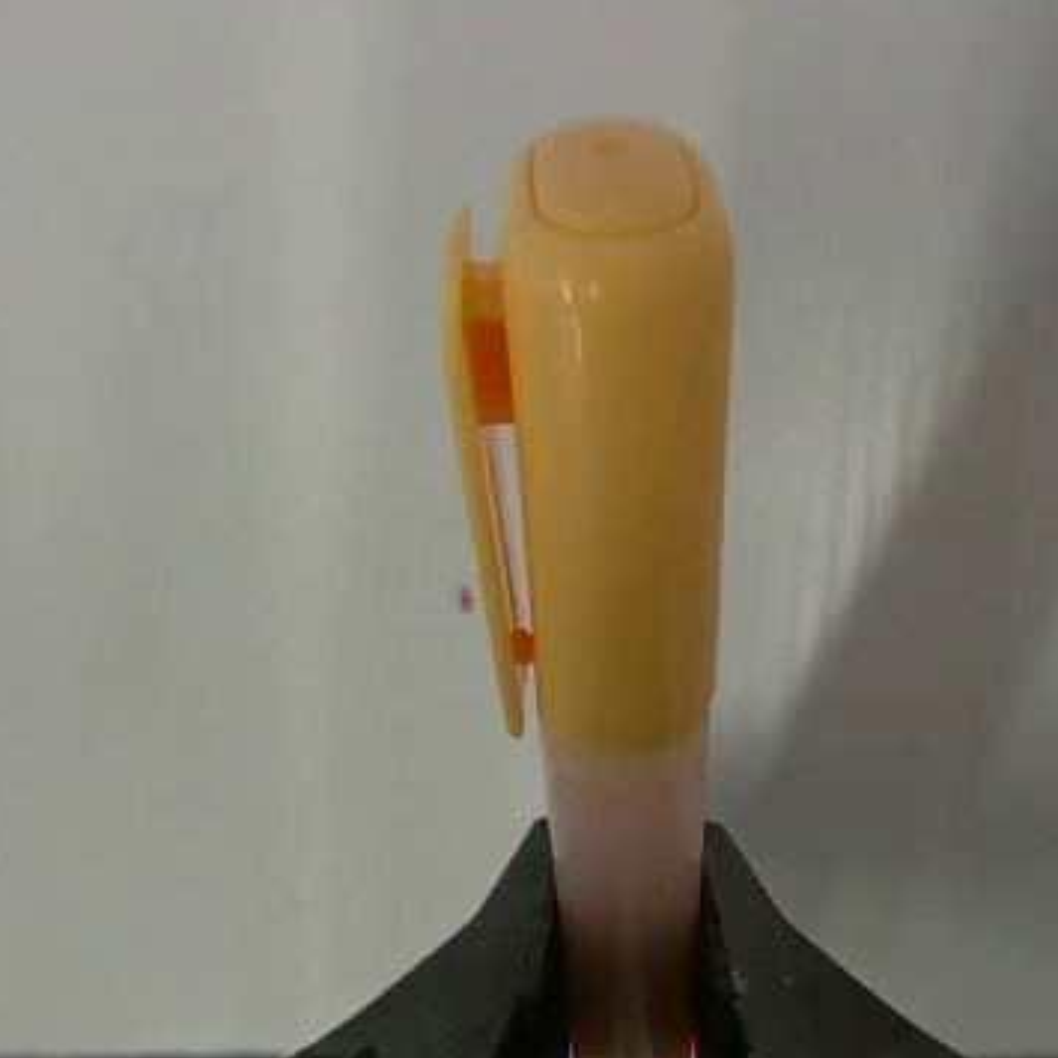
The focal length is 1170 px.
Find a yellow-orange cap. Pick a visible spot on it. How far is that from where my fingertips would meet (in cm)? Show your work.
Where the fingertips would meet: pixel (632, 851), depth ≈ 14.9 cm
Yellow-orange cap: pixel (588, 341), depth ≈ 7.2 cm
Forward = object depth - fingertip depth = 7.2 - 14.9 = -7.7 cm
Right of the fingertips ≈ -0.2 cm
Down from the fingertips ≈ -4.2 cm
Total distance = √(forward² + right² + down²) = √((-7.7)² + (-0.2)² + (-4.2)²) = 8.8 cm
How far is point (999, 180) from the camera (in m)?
0.123
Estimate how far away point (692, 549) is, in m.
0.083
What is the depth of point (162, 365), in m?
0.195
